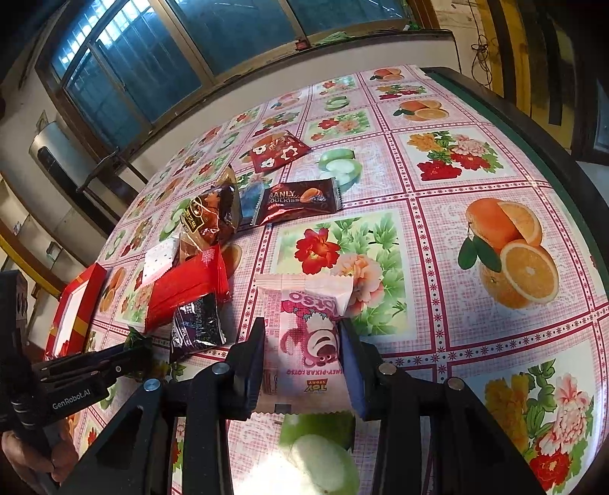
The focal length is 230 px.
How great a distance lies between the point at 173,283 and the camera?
193 mm

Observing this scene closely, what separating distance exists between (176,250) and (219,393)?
207mm

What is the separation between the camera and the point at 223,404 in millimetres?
62

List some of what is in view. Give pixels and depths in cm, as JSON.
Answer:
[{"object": "Soulkiss packet", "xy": [299, 202], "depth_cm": 19.4}, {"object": "pink Lotso packet", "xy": [308, 335], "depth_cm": 10.3}, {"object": "red flowered packet", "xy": [278, 152], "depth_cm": 26.3}, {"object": "brown bag", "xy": [211, 217], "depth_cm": 19.7}, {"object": "purple packet", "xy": [196, 324], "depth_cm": 15.3}]

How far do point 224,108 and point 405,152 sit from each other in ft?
4.36

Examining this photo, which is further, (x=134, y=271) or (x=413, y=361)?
(x=134, y=271)

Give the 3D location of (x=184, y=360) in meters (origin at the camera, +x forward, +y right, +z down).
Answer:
(0.158, -0.093, 0.078)

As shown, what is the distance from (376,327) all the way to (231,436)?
0.362 feet

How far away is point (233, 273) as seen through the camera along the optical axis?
0.19 meters

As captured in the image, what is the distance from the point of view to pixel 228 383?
0.07m

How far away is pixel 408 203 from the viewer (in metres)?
0.16

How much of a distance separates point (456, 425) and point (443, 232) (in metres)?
0.12

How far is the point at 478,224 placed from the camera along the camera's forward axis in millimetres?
126

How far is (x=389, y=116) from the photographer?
256 millimetres

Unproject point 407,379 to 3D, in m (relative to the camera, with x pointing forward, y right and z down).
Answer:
(0.067, 0.036, 0.040)

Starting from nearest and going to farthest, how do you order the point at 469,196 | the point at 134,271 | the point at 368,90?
the point at 469,196 < the point at 134,271 < the point at 368,90

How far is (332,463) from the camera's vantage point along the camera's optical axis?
0.274ft

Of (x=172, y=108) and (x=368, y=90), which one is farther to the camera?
(x=172, y=108)
